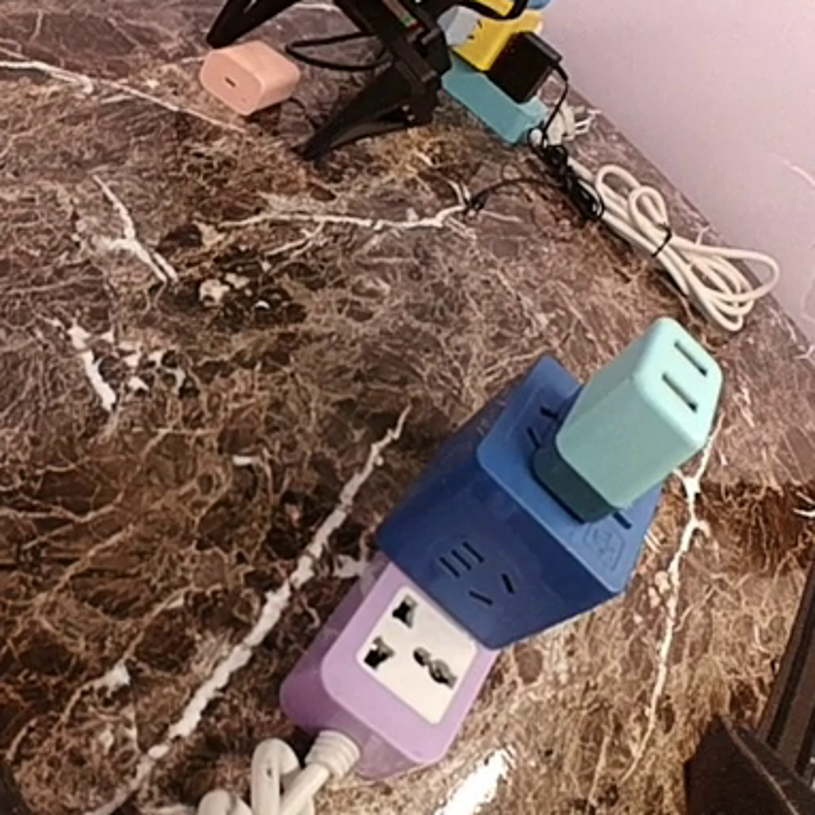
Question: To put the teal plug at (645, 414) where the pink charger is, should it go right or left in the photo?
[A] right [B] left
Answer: B

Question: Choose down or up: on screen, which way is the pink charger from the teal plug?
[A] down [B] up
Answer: B

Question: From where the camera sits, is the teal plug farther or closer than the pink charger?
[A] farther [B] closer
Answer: B

